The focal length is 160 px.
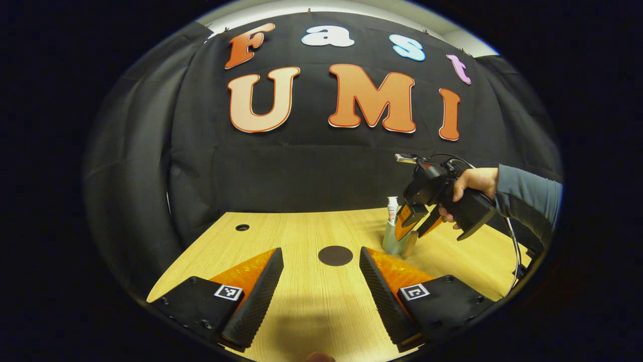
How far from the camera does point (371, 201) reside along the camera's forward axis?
0.709 metres

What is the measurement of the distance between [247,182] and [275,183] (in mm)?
128

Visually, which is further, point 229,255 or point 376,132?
point 376,132

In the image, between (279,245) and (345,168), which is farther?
(345,168)

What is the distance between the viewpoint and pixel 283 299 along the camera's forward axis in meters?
0.250

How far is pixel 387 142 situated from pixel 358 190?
0.269 metres

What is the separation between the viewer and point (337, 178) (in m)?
0.663

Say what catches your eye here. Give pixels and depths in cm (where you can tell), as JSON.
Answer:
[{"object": "cup", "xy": [390, 244], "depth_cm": 40.4}, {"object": "coaster", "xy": [334, 256], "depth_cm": 41.5}, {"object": "grey-blue sleeve", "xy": [527, 196]}]

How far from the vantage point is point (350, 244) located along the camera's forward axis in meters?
0.471

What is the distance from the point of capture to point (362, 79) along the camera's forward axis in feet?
1.656

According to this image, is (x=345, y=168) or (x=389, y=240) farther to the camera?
(x=345, y=168)

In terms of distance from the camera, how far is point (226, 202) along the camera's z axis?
2.166 ft

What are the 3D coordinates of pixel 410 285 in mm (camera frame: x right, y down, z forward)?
(59, 76, 74)

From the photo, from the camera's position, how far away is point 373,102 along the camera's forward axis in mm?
547

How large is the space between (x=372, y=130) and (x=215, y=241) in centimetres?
76.5

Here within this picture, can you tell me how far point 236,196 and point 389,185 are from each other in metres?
0.701

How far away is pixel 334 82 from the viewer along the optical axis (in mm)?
516

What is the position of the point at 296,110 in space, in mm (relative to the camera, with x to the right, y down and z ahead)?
(-96, -321, 554)
